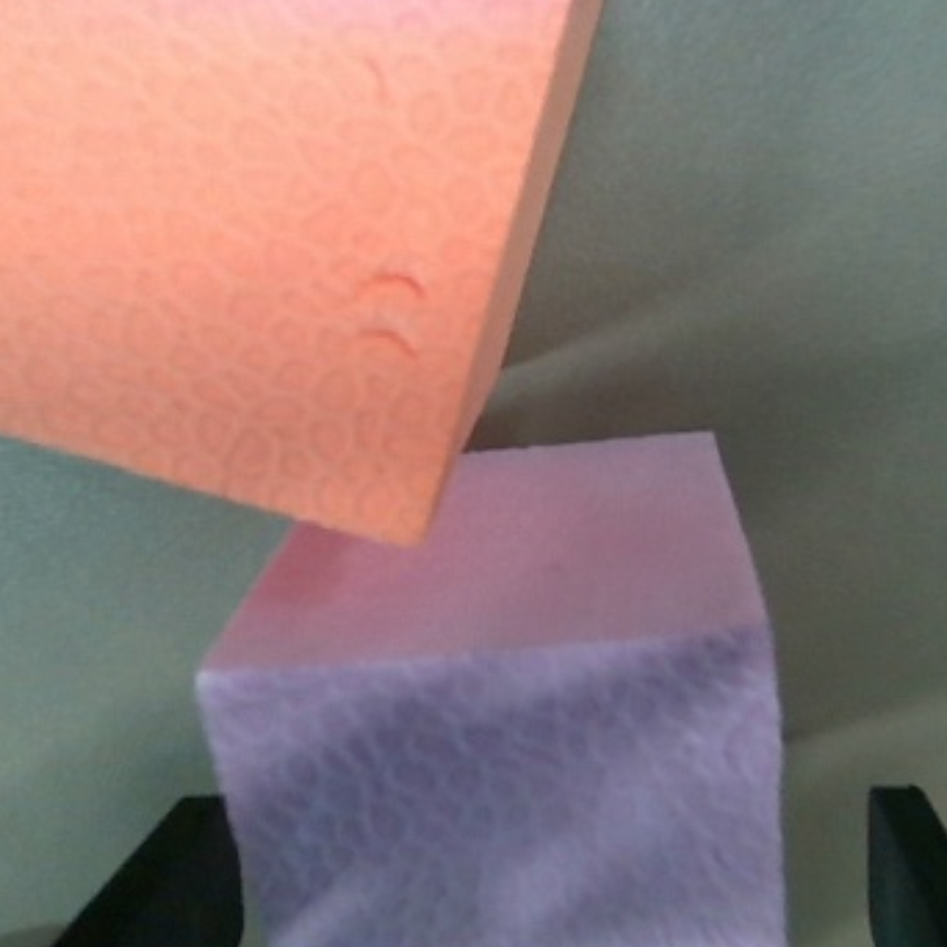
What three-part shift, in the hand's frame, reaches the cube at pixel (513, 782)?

Left by 0.1in, up by 1.1in and back by 2.0in

